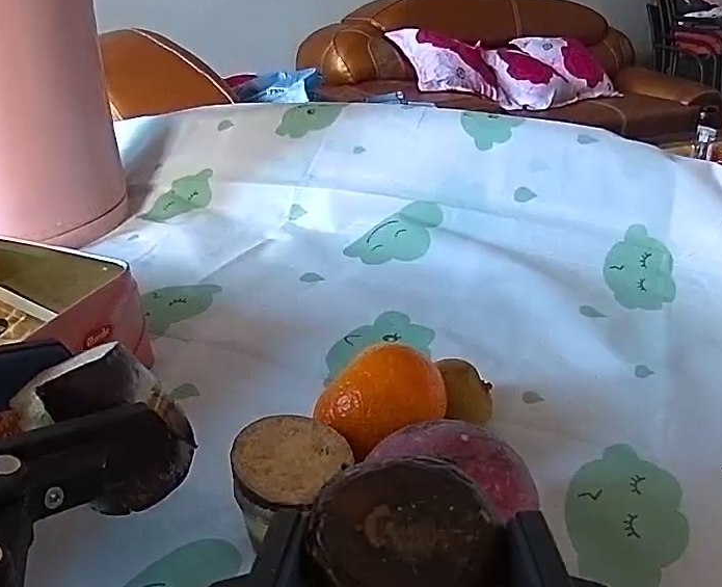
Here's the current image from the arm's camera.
How far apart are pixel (481, 220) and pixel (642, 130) in real space, point to point?
a: 105.9in
b: 51.7in
=> a: 105.9in
How much distance separates the camera from pixel (315, 347)?
a: 24.5in
b: 11.2in
=> b: 11.2in
what's the real distance pixel (439, 275) to pixel (443, 23)
a: 106.4in
b: 50.2in
c: 23.7in
=> a: 106.4in
For the log: distance between pixel (55, 144) and pixel (532, 390)?
a: 7.9in
b: 13.1in
=> b: 13.1in
Depth reading at pixel (439, 275)?
a: 13.6in
b: 7.8in
c: 23.6in
=> a: 13.6in
Give the depth of pixel (642, 130) relative to the camera.
a: 105.2in
b: 494.9in
c: 228.2in
d: 48.5in
=> a: 105.2in
